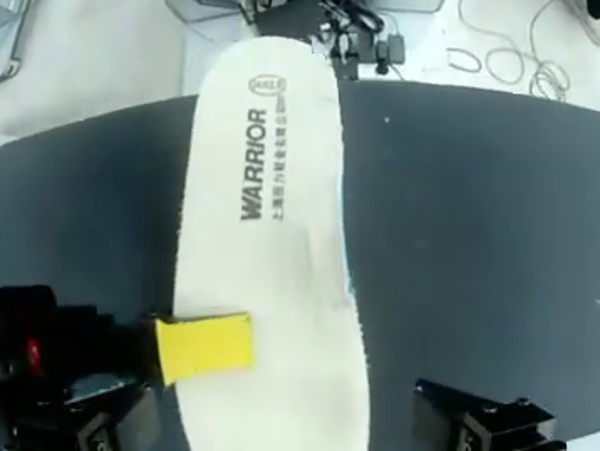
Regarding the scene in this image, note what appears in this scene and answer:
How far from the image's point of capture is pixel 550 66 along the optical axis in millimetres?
963

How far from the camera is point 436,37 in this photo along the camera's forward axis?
0.923 meters

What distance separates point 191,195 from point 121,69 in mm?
1286

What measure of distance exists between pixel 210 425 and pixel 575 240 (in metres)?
0.363

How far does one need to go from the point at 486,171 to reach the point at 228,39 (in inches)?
37.42

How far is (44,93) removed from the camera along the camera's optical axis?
116.0 centimetres

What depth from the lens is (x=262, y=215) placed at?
0.481 feet

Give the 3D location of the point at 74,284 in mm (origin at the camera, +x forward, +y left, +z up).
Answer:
(339, 255, -61)

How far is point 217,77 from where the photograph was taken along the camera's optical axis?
156 mm

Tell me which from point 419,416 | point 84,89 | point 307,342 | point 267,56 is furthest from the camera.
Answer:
point 84,89

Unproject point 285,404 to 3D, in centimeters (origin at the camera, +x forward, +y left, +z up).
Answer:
(13.6, 0.5, -7.5)

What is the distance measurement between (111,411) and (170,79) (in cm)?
123.2

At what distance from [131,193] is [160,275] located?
0.290ft

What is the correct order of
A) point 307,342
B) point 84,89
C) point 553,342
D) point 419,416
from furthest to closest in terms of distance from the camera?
point 84,89 → point 553,342 → point 307,342 → point 419,416

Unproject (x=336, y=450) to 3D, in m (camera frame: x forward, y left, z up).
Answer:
(0.132, -0.017, -0.097)

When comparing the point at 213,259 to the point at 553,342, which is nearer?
the point at 213,259

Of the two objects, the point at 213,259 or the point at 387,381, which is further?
the point at 387,381

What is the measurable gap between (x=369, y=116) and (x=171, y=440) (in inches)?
15.74

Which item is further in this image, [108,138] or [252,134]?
[108,138]

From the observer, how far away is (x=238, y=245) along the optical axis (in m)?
0.145

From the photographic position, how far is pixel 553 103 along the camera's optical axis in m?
0.283

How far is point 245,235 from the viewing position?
14.5 centimetres

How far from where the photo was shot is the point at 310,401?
0.446 ft
